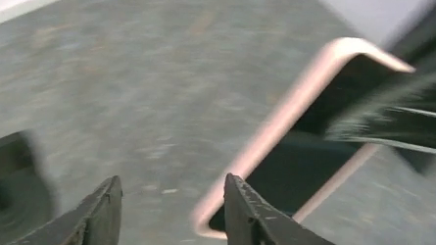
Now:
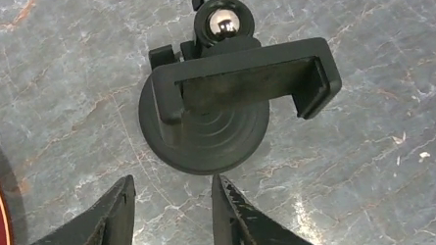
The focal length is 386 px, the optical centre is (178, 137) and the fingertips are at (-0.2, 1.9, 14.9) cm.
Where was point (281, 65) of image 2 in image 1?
[1, 148]
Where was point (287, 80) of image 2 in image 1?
[12, 158]
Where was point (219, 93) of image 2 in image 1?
out of view
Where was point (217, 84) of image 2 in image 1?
out of view
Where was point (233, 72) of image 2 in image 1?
out of view
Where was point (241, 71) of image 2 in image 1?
out of view
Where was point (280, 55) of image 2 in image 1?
[1, 143]
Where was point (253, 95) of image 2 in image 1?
out of view
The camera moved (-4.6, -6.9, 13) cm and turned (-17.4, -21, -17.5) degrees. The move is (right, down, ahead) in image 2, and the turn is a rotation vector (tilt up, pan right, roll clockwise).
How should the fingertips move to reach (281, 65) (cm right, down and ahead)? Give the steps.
In image 1: (1, 148)
Lens distortion: small
Without the rotation = (1, 148) rotated by (17.4, 21, 17.5) degrees = (170, 1)
Shift in x = 170 - 281 = -111 px
Pixels from centre = 170 - 178 = -8 px
Depth = (focal length × move right - pixels from centre × move ahead) / shift = (386 × (-4.6) - (-8) × 13) / (-111) = (-1775.6 - (-104)) / (-111) = -1671.6 / (-111) = 15.1 cm
Right of the camera = (x - centre x) × depth / focal length = (281 - 178) × 15.1 / 386 = 4.0 cm
Down from the camera = (y - centre y) × depth / focal length = (65 - 137) × 15.1 / 386 = -2.8 cm
Offset = (right, down, depth) - fingertips = (4.0, -2.8, 15.1) - (-0.2, 1.9, 14.9) = (4.2, -4.7, 0.2) cm
If I closed now, would that point be between the fingertips? no
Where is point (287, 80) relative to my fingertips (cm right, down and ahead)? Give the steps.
In image 1: (12, 158)
Lens distortion: small
Without the rotation = (12, 158) rotated by (17.4, 21, 17.5) degrees = (177, 14)
Shift in x = 177 - 287 = -110 px
Pixels from centre = 177 - 178 = -1 px
Depth = (focal length × move right - pixels from centre × move ahead) / shift = (386 × (-4.6) - (-1) × 13) / (-110) = (-1775.6 - (-13)) / (-110) = -1762.6 / (-110) = 16.0 cm
Right of the camera = (x - centre x) × depth / focal length = (287 - 178) × 16.0 / 386 = 4.5 cm
Down from the camera = (y - centre y) × depth / focal length = (80 - 137) × 16.0 / 386 = -2.4 cm
Offset = (right, down, depth) - fingertips = (4.5, -2.4, 16.0) - (-0.2, 1.9, 14.9) = (4.7, -4.3, 1.1) cm
If I closed now, would that point be between the fingertips? no
